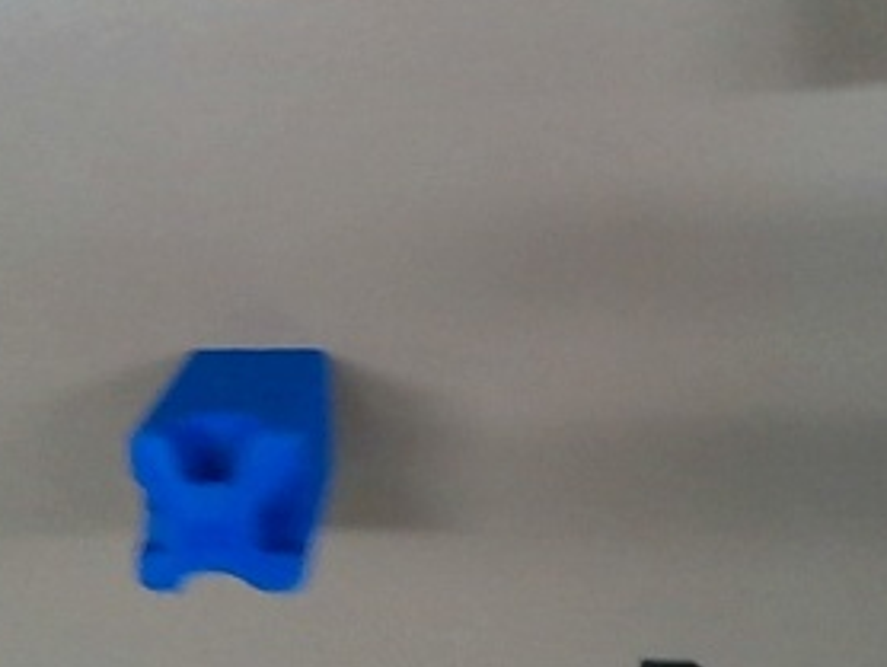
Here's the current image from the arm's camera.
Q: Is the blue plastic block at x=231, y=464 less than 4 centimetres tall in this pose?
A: No
